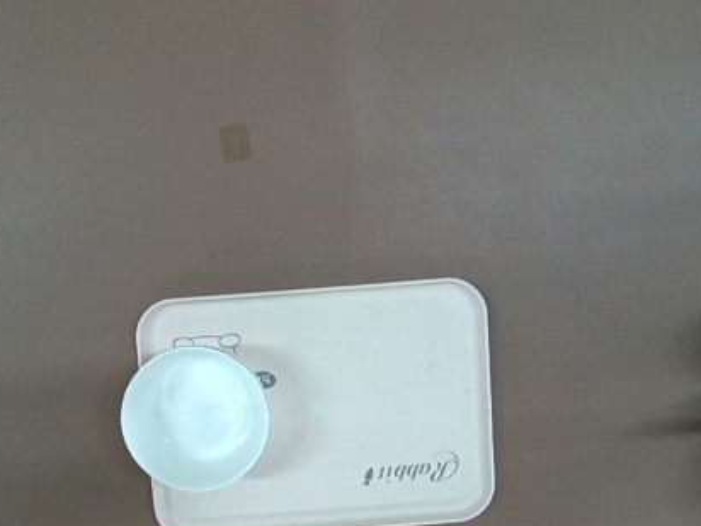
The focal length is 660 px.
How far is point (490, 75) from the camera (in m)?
0.556
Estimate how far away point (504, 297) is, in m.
0.578
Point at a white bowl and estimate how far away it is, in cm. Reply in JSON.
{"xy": [193, 412], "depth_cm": 57.2}
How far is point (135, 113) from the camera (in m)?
0.558
